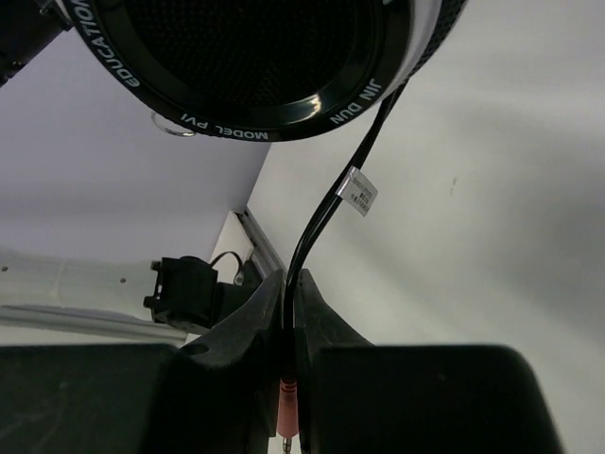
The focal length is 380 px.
Operator: How much distance separates the camera from point (77, 129)? Answer in centimetres. Just the number.
Robot: 61.5
Operator: Compute the depth of point (173, 221) in camera coordinates. Answer in centimetres. Just the number.
Robot: 73.5
Operator: What distance separates point (571, 191) from the camera? Answer in centimetres. Just the number.
Robot: 21.1
Operator: Point (340, 265) or point (493, 101), farther from camera?
Robot: point (340, 265)
Operator: What's the camera depth reading for point (387, 85)? Answer in centimetres. Just the number.
Robot: 8.5
Operator: Would you say point (311, 169) sits under 30 cm away from the camera?
Robot: nope
